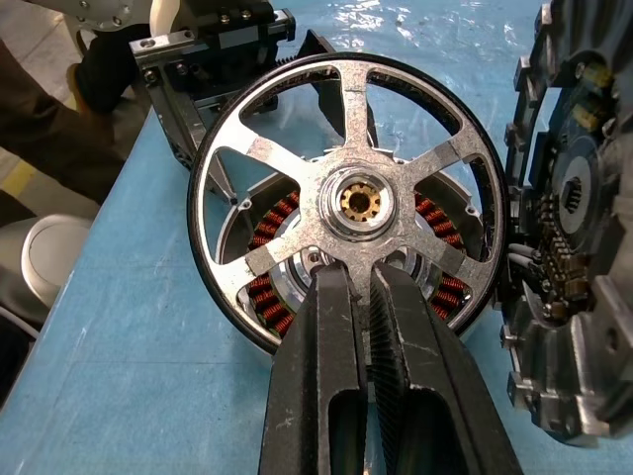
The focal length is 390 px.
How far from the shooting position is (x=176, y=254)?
0.187m

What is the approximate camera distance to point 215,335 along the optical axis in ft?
0.527

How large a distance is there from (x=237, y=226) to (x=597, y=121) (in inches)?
4.37

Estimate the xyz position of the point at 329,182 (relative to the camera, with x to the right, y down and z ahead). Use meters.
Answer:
(0.005, -0.014, 0.099)

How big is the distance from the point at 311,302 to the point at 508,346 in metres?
0.052

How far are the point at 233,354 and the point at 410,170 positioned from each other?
0.101 m

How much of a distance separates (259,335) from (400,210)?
0.052m

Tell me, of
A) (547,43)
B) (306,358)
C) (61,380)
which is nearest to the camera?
(306,358)

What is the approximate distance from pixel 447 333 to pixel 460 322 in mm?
30

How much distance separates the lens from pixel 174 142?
173 mm

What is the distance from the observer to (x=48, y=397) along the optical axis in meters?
0.151

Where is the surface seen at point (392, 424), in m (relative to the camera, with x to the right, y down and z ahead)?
(0.014, 0.031, 0.066)

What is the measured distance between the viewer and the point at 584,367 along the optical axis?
7.0 centimetres

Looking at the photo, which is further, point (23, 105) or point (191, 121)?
point (23, 105)

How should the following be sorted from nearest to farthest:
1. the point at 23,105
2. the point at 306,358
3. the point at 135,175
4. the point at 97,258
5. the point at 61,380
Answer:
1. the point at 306,358
2. the point at 61,380
3. the point at 97,258
4. the point at 135,175
5. the point at 23,105

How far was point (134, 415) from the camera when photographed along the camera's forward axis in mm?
144

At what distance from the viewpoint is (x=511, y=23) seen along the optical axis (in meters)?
0.300

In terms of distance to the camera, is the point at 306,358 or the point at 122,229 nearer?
the point at 306,358

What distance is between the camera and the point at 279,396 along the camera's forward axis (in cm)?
6.1

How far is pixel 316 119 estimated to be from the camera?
9.45 inches

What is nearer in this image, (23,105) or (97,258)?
(97,258)

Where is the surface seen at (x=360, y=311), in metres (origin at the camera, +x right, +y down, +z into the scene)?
(0.012, 0.017, 0.093)

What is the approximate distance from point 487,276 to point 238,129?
2.96 inches
